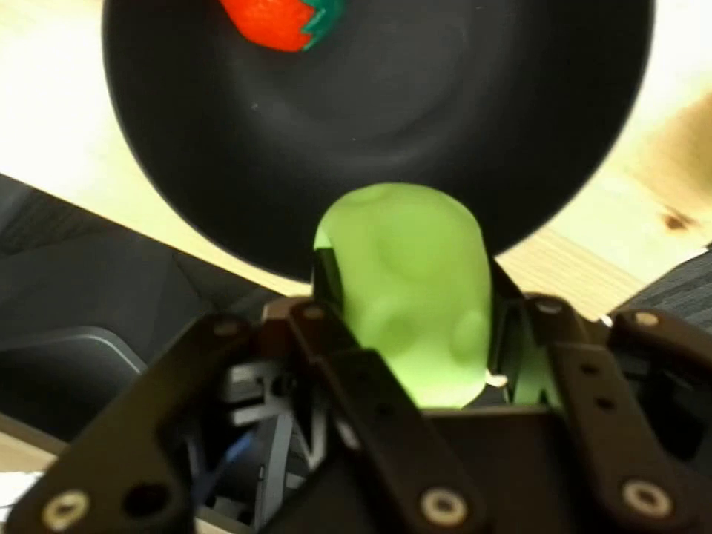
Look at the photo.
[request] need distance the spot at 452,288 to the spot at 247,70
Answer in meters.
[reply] around 0.15 meters
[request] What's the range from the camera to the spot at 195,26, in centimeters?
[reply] around 20 centimeters
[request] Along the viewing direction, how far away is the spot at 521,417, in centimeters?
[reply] around 9 centimeters
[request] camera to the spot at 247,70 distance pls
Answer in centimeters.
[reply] around 23 centimeters
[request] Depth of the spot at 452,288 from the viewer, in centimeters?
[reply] around 14 centimeters
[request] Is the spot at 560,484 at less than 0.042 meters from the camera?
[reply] no
